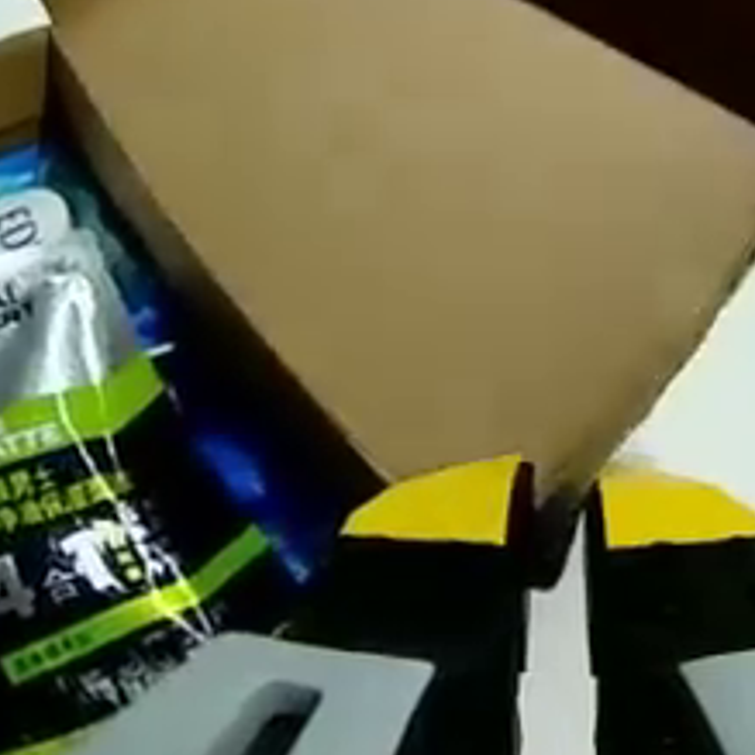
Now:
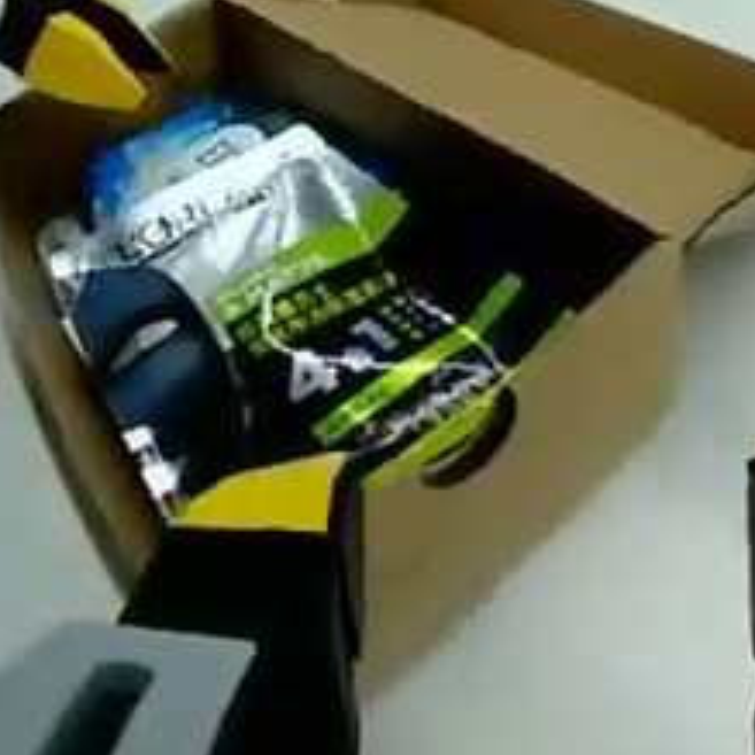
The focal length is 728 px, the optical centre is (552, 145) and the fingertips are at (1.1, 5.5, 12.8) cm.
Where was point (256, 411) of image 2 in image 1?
out of view
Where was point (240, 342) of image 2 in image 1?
out of view
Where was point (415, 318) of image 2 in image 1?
[135, 550]
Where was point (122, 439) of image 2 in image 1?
out of view
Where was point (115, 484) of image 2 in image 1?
out of view
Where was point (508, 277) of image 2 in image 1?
[252, 530]
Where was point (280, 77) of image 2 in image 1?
[88, 152]
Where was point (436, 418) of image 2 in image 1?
[135, 690]
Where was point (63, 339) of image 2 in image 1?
out of view
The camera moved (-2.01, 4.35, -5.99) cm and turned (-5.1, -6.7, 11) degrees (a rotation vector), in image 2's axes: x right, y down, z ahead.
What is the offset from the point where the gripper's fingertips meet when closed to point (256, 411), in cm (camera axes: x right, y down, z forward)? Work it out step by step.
Same point in image 1: out of view, so can't triangulate
Depth ≈ 17.0 cm
Right of the camera ≈ -7.7 cm
Down from the camera ≈ 7.0 cm
From the fingertips = (right, down, depth) − fingertips = (-7.7, 7.0, 17.0) − (1.1, 5.5, 12.8) = (-8.8, 1.5, 4.2) cm
Is that point where the fingertips would close? no
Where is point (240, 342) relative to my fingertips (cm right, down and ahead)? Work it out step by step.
Same point in image 1: out of view, so can't triangulate
Depth ≈ 18.8 cm
Right of the camera ≈ -8.9 cm
Down from the camera ≈ 5.6 cm
From the fingertips = (right, down, depth) − fingertips = (-8.9, 5.6, 18.8) − (1.1, 5.5, 12.8) = (-10.0, 0.1, 6.0) cm
Is that point where the fingertips would close? no
